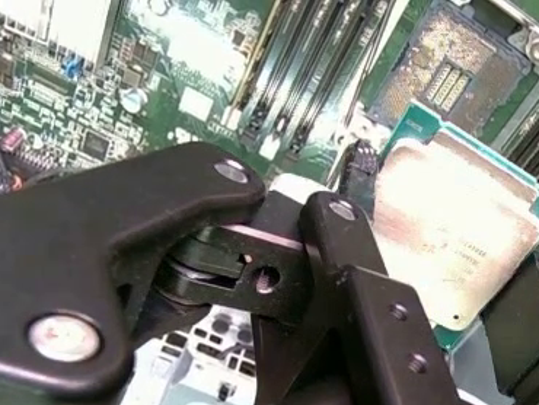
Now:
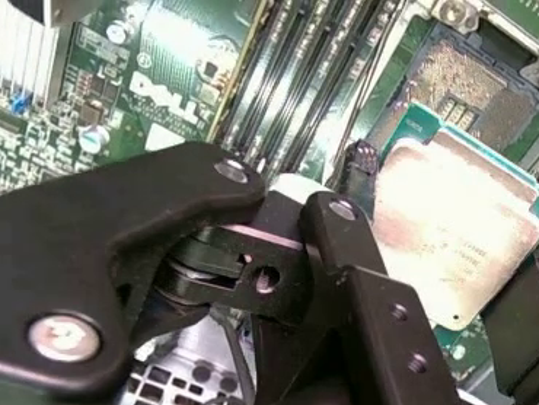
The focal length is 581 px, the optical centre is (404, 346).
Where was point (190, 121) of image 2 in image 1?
[219, 84]
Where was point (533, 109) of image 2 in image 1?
[520, 73]
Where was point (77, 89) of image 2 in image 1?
[121, 55]
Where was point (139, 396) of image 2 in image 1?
[165, 343]
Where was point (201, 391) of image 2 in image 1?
[221, 340]
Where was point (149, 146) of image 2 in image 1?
[182, 107]
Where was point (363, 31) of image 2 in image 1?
[371, 3]
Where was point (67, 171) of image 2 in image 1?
[108, 131]
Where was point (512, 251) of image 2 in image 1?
moved
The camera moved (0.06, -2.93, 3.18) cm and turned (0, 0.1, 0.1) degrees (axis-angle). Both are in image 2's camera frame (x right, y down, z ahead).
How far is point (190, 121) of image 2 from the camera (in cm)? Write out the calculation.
Match in image 1: (219, 84)
Lens distortion: small
Corrected for the turn = (219, 84) rotated by (0, -0.1, -0.1) degrees = (217, 84)
Disparity in y = 84 - 121 = -37 px
Pixels from centre = 84 - 346 = -262 px
Depth = (focal length · move down - pixels from centre · move ahead) / disparity = (581 · (-2.93) - (-262) · 3.18) / (-37) = (-1702.33 - (-833.16)) / (-37) = -869.17 / (-37) = 23.5 cm
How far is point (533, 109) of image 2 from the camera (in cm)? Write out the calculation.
Match in image 1: (520, 73)
Lens distortion: small
Corrected for the turn = (520, 73) rotated by (0, -0.1, -0.1) degrees = (518, 73)
Disparity in y = 73 - 109 = -36 px
Pixels from centre = 73 - 346 = -273 px
Depth = (focal length · move down - pixels from centre · move ahead) / disparity = (581 · (-2.93) - (-273) · 3.18) / (-36) = (-1702.33 - (-868.14)) / (-36) = -834.19 / (-36) = 23.2 cm
